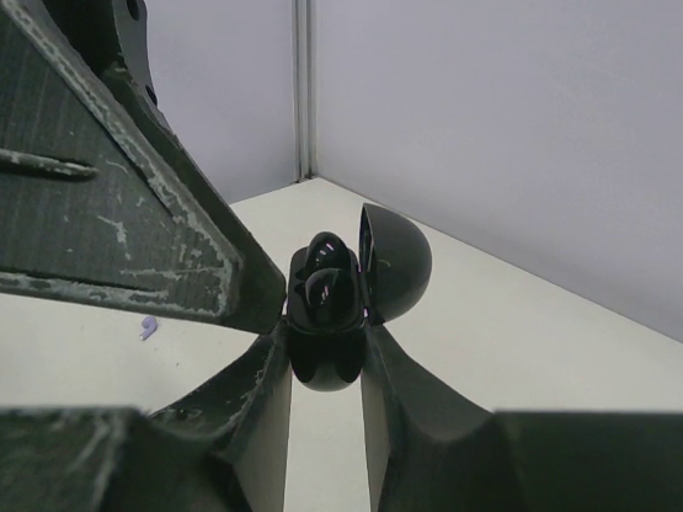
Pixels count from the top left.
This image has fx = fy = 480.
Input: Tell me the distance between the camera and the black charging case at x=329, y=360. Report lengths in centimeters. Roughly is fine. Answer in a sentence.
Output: It's roughly 12 cm from the lens.
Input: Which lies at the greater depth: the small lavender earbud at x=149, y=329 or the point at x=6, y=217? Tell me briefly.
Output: The small lavender earbud at x=149, y=329.
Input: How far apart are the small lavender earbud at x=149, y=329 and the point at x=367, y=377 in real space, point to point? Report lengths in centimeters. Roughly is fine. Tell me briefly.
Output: 44 cm
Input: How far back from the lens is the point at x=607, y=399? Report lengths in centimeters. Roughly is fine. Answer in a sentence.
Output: The depth is 45 cm.
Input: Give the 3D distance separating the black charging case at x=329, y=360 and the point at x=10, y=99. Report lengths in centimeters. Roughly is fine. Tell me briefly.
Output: Close to 9 cm.
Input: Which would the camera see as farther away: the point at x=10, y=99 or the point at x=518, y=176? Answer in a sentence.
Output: The point at x=518, y=176 is the more distant one.
